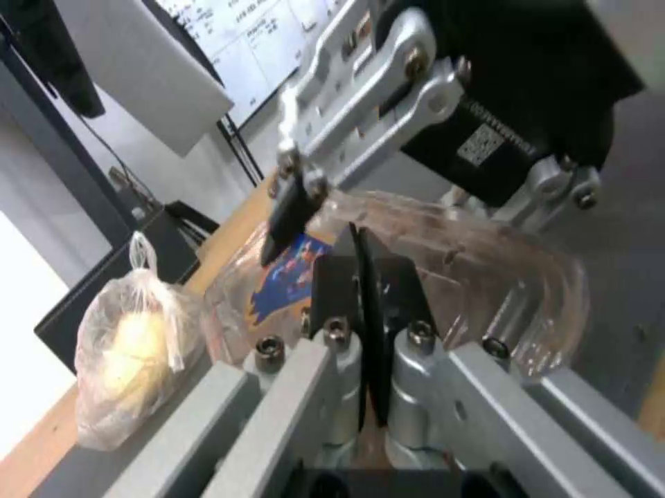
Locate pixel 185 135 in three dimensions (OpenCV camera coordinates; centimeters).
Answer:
(-73.6, -43.7, 168.6)

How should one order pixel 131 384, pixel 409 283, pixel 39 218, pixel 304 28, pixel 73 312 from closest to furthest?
1. pixel 409 283
2. pixel 131 384
3. pixel 73 312
4. pixel 39 218
5. pixel 304 28

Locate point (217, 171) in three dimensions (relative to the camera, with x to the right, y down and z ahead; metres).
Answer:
(-0.912, -0.476, 2.682)

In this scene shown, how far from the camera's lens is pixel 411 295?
0.365ft

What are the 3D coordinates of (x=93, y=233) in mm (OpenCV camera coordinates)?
(-636, -35, 885)

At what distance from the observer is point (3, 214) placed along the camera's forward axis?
0.519 meters

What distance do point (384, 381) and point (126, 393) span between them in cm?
22.4

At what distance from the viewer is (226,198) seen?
273.2 cm

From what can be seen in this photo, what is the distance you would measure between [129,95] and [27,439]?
133.2 centimetres

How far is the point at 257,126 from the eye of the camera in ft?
9.287

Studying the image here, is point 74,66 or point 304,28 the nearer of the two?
point 74,66

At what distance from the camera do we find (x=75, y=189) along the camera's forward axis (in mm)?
652

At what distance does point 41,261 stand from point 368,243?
638mm

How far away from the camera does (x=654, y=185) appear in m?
0.122

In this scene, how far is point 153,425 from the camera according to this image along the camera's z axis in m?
0.253

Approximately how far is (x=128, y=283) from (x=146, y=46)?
4.490 ft

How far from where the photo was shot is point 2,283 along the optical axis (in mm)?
521

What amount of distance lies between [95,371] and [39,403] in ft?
1.459

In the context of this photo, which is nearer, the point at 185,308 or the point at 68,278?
the point at 185,308

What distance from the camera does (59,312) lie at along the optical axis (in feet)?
1.383

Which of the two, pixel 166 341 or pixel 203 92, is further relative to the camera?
pixel 203 92

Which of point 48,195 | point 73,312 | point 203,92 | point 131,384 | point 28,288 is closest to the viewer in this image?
point 131,384

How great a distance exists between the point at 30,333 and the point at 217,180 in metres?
2.251
